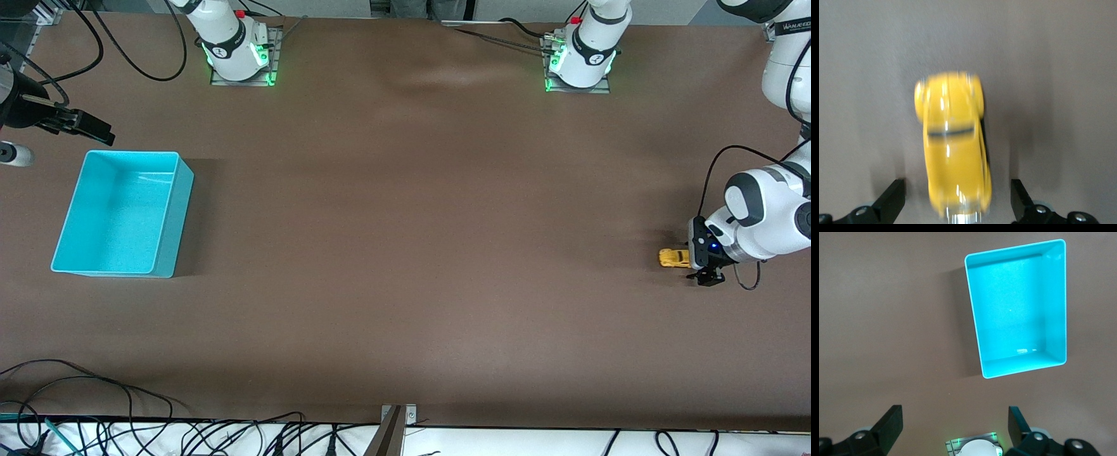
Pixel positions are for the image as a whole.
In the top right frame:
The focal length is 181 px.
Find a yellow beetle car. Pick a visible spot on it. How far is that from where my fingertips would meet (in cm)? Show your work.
Where the fingertips would meet: at (958, 182), depth ~ 16.4 cm
Yellow beetle car: at (953, 145), depth ~ 11.5 cm
Forward = object depth - fingertip depth = 11.5 - 16.4 = -4.9 cm
Right of the fingertips ~ 0.0 cm
Down from the fingertips ~ -4.2 cm
Total distance = sqrt(forward**2 + right**2 + down**2) = sqrt((-4.9)**2 + 0.0**2 + (-4.2)**2) = 6.5 cm
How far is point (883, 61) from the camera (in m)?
0.137
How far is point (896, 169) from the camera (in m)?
0.144
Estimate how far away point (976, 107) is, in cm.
12.4
